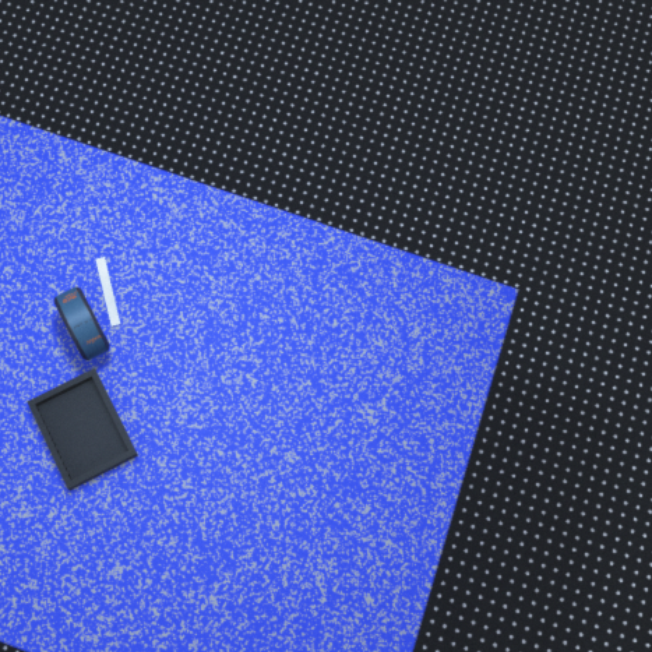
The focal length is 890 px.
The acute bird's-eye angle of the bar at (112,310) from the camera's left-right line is 73 degrees.
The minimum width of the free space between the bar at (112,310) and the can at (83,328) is 1.2 centimeters.
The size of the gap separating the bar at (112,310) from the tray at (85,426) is 5.9 centimeters.
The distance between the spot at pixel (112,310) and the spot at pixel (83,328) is 9.2 centimeters.
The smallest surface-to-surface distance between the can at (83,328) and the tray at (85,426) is 1.2 centimeters.
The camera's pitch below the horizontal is 71 degrees.
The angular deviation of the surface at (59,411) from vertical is 90 degrees.
